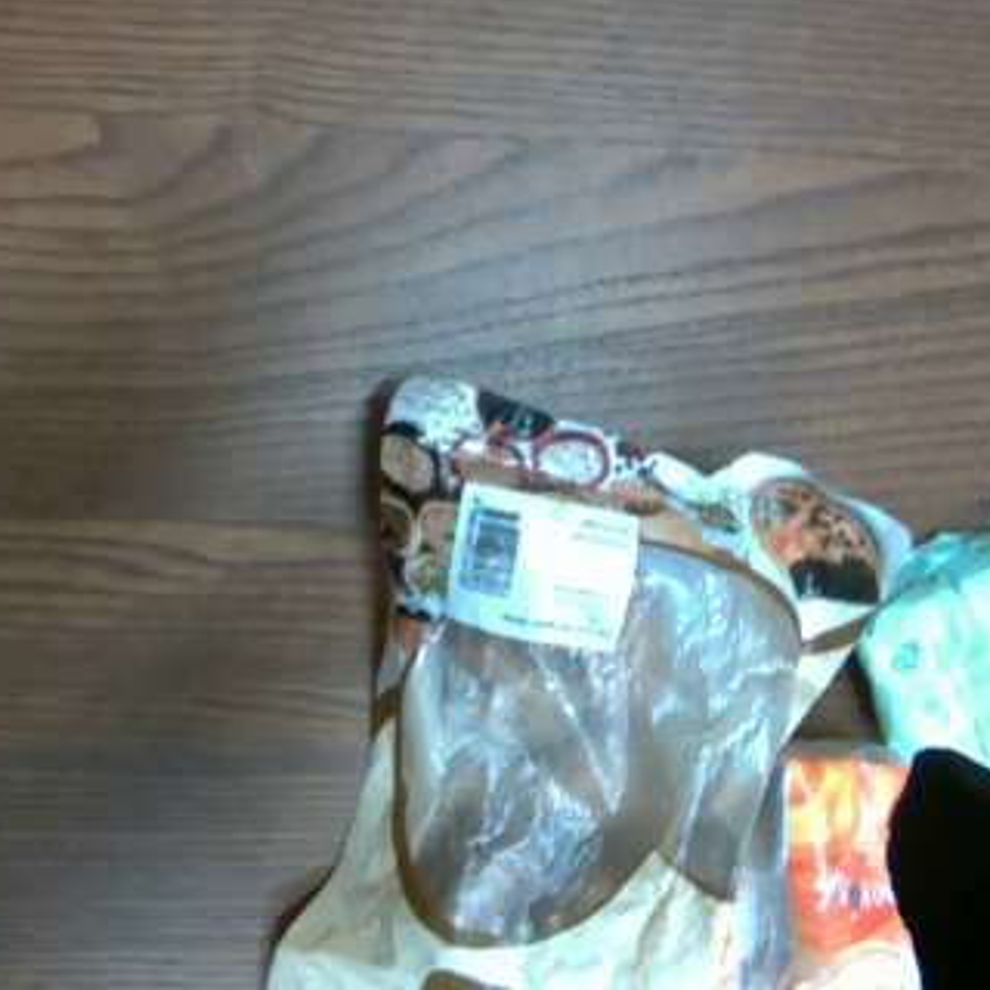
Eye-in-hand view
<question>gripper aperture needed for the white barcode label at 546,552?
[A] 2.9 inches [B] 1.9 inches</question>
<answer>[B]</answer>
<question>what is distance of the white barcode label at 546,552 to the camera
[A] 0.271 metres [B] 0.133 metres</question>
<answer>[A]</answer>
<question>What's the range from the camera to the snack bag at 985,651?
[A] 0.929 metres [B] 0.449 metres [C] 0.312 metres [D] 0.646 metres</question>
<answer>[C]</answer>
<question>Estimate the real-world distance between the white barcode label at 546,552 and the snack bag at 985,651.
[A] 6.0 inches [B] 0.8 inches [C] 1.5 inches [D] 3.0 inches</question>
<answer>[A]</answer>
